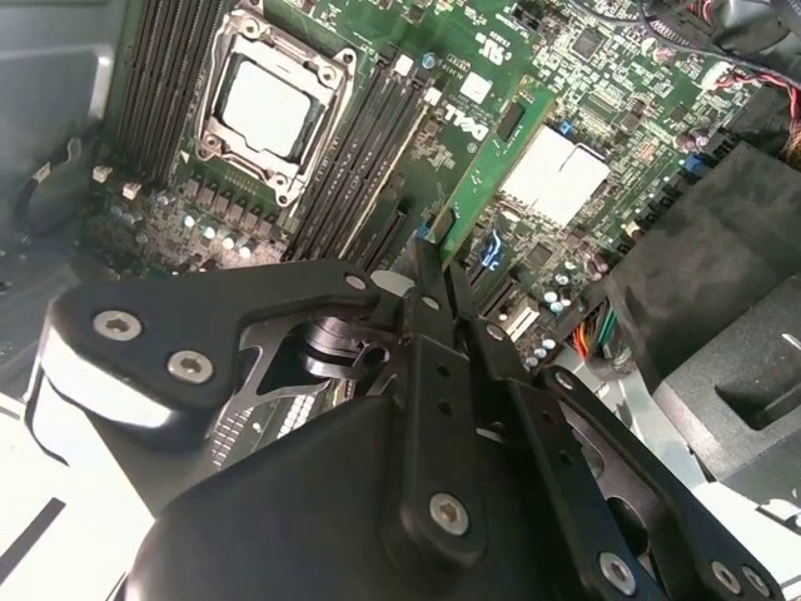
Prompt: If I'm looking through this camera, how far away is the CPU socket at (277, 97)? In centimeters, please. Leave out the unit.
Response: 27.5

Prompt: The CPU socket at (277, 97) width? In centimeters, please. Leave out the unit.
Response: 7.7

